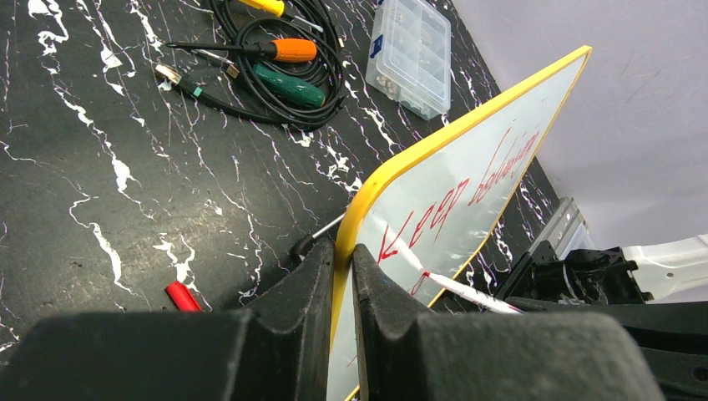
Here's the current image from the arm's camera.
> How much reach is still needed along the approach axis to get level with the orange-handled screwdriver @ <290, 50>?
Around 32.1 cm to go.
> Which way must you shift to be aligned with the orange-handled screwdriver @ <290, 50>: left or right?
From what I can see, left.
